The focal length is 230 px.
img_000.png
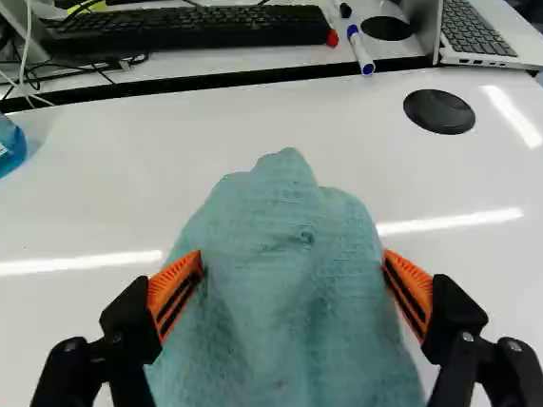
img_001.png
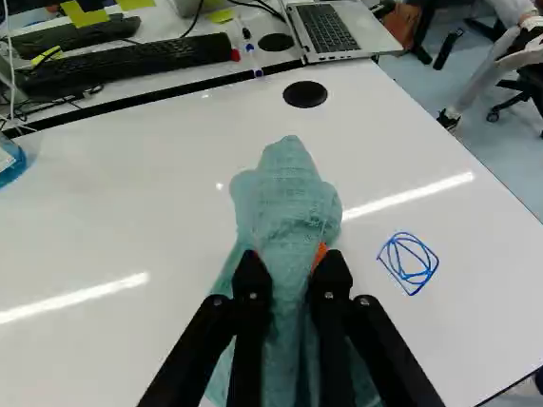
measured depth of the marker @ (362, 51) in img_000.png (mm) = 329
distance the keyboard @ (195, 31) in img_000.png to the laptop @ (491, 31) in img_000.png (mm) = 494
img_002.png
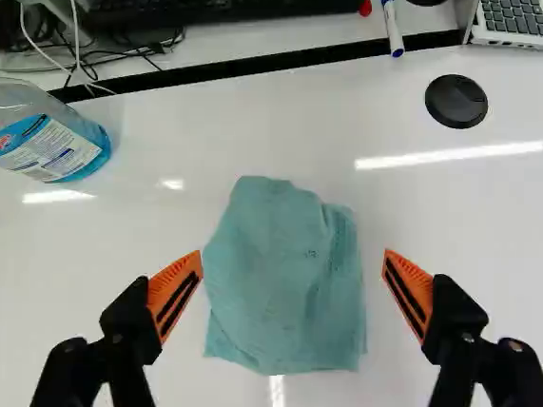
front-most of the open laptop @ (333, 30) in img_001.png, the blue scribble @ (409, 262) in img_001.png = blue scribble
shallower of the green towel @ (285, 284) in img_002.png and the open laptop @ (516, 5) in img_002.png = green towel
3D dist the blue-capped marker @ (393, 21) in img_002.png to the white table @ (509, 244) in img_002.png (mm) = 361
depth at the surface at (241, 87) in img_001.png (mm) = 487
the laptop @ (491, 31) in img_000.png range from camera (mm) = 349
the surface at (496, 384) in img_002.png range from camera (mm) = 91
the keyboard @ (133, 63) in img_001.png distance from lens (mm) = 512
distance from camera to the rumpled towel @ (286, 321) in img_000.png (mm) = 133
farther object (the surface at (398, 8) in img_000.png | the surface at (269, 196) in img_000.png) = surface at (398, 8) in img_000.png
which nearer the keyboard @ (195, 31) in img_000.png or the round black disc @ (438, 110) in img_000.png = round black disc
